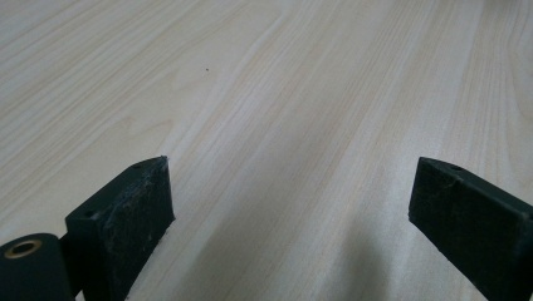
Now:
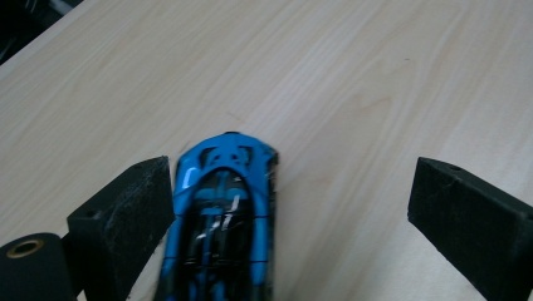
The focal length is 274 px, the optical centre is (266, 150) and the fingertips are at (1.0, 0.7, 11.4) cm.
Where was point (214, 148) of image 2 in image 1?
out of view
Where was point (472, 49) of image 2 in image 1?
[285, 57]
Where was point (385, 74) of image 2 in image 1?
[174, 88]
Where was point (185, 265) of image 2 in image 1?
out of view
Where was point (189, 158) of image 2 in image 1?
out of view
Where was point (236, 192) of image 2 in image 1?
out of view
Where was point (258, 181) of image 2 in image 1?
out of view
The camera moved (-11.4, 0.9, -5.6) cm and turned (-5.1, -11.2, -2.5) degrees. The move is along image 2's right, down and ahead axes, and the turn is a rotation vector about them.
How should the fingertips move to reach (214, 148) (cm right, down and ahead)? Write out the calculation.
In image 1: out of view, so can't triangulate
Estimated depth ≈ 18.8 cm
Right of the camera = (x - centre x) · depth / focal length = (214 - 266) · 18.8 / 274 = -3.6 cm
Down from the camera = (y - centre y) · depth / focal length = (148 - 150) · 18.8 / 274 = -0.1 cm
From the fingertips = (right, down, depth) - fingertips = (-3.6, -0.1, 18.8) - (1.0, 0.7, 11.4) = (-4.6, -0.8, 7.4) cm
Would closing now pinch that exact spot? no
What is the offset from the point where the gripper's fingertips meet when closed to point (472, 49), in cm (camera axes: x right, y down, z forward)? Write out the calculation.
In image 1: (285, 57)
Lens distortion: small
Without the rotation = (285, 57) rotated by (5.1, 11.2, 2.5) degrees = (347, 27)
Disparity in x = 347 - 472 = -125 px
Pixels from centre = 347 - 266 = 81 px
Depth = (focal length · move right - pixels from centre · move ahead) / disparity = (274 · (-11.4) - 81 · (-5.6)) / (-125) = (-3123.6 - (-453.6)) / (-125) = -2670 / (-125) = 21.4 cm
Right of the camera ≈ 16.2 cm
Down from the camera ≈ -8.0 cm
From the fingertips = (right, down, depth) - fingertips = (16.2, -8.0, 21.4) - (1.0, 0.7, 11.4) = (15.2, -8.7, 10.0) cm
Would closing now pinch that exact spot? no
